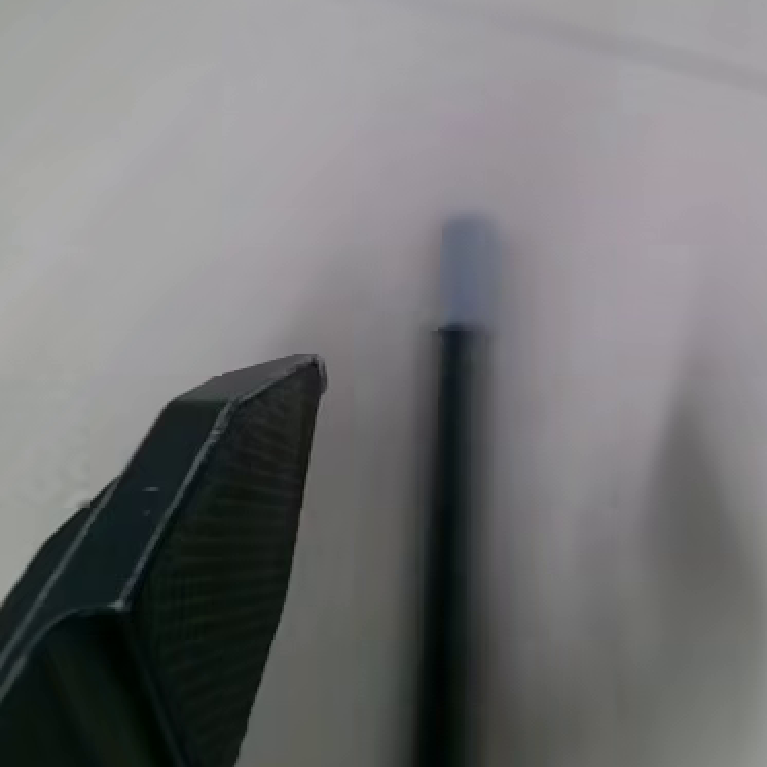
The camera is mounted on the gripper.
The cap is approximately 1.1 centimetres in width.
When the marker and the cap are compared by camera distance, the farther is the cap.
